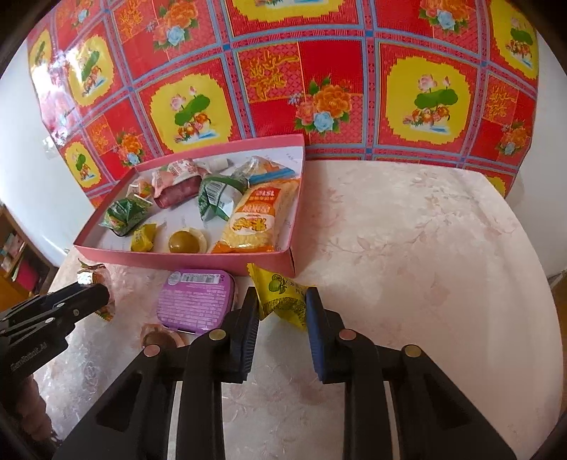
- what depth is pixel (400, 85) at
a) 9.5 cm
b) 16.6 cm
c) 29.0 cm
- b
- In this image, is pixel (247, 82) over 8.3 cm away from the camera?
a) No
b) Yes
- b
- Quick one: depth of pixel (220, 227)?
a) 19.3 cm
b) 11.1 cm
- a
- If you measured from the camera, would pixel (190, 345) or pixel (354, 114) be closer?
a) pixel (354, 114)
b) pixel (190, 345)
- b
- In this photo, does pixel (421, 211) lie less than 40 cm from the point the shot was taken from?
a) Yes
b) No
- a
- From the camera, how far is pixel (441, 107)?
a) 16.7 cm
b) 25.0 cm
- a
